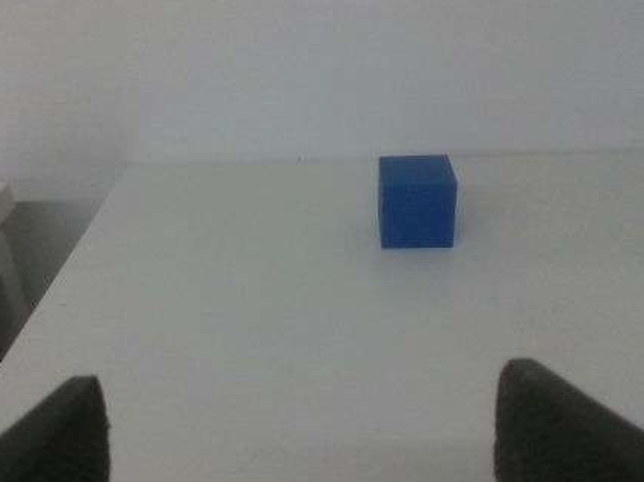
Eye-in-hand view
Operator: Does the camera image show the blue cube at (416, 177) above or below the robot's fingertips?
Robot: The blue cube at (416, 177) appears above the robot's fingertips in the camera image.
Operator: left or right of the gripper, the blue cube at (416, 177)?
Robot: Easy: right.
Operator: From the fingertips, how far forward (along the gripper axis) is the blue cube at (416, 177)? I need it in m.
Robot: 0.341 m from the fingertips.
